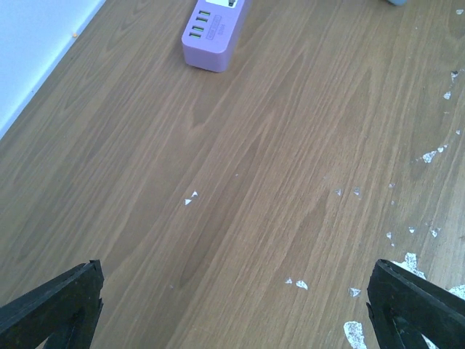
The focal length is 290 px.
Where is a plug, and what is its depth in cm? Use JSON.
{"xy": [211, 35], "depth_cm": 29.4}
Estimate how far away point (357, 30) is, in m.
0.30
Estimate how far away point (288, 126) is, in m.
0.28
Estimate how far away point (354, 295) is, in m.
0.22
